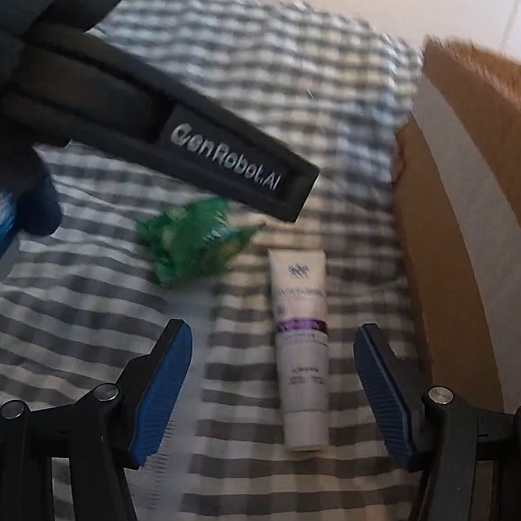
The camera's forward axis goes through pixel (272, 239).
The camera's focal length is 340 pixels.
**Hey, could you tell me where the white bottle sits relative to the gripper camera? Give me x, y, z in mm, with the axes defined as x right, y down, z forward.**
(13, 18, 189)

